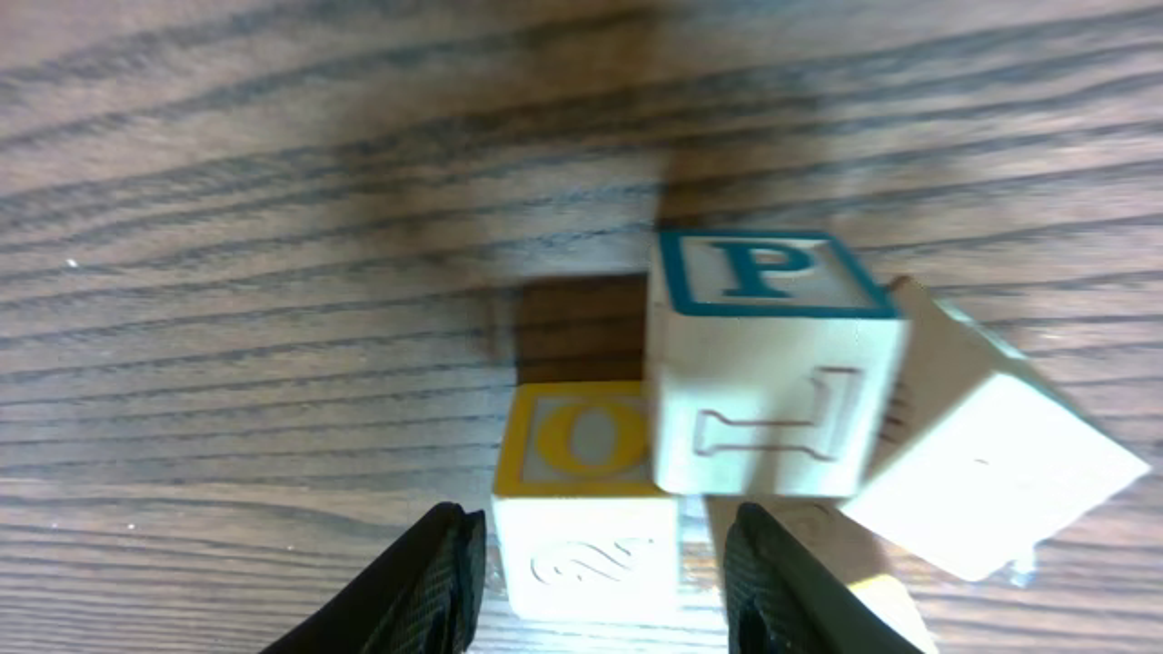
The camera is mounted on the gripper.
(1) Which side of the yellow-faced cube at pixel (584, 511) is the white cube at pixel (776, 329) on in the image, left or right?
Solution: right
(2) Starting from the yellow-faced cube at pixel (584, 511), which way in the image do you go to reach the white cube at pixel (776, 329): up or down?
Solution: up
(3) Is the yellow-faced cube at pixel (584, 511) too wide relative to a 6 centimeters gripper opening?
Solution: no
